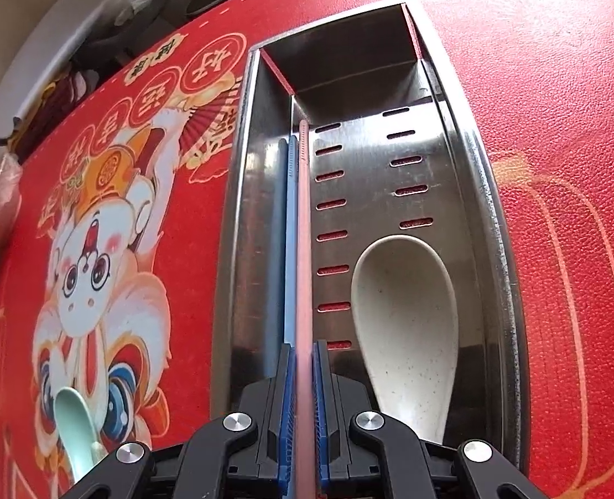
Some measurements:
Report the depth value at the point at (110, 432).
It's 16.8 centimetres away.
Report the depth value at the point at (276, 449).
It's 7.0 centimetres away.
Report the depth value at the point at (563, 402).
It's 8.8 centimetres away.
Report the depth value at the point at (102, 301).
It's 21.1 centimetres away.
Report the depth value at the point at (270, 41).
It's 16.3 centimetres away.
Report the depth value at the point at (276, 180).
It's 15.8 centimetres away.
